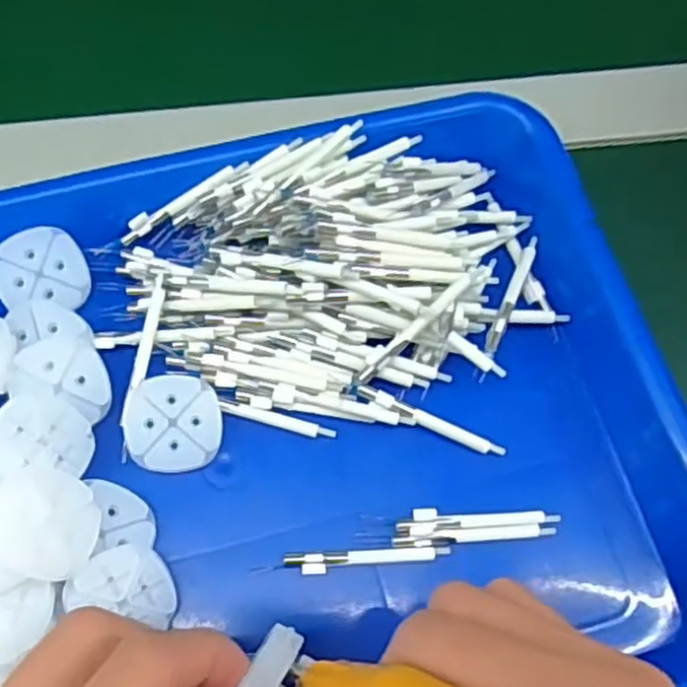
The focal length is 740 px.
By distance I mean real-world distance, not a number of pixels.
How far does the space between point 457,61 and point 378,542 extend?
58.7 centimetres

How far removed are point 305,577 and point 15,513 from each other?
101 mm

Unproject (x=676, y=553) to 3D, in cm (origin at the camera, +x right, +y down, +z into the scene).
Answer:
(11.9, 7.6, 27.1)

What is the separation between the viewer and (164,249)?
0.960 ft

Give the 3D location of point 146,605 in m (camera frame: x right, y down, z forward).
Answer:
(-0.066, 0.088, 0.235)

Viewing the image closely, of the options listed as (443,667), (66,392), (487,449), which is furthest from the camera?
(487,449)

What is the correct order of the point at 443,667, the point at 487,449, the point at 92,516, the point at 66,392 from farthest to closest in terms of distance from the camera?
the point at 487,449 → the point at 66,392 → the point at 92,516 → the point at 443,667

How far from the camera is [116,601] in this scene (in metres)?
0.23

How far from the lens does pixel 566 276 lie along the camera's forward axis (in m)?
0.31

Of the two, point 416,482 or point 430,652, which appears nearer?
point 430,652

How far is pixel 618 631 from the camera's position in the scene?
0.865ft

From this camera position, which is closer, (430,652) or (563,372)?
(430,652)

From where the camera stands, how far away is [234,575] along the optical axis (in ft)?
0.83

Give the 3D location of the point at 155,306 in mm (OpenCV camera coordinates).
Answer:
(-72, -14, 275)

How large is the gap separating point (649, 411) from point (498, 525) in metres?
0.07

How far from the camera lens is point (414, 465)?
0.28m

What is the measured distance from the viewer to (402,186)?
11.88 inches

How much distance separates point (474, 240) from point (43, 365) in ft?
0.58

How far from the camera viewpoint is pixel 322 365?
0.935 ft

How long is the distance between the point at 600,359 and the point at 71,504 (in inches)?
8.11

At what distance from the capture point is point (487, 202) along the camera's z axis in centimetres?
32.9

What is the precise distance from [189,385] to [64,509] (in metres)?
0.07

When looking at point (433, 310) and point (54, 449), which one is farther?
point (433, 310)
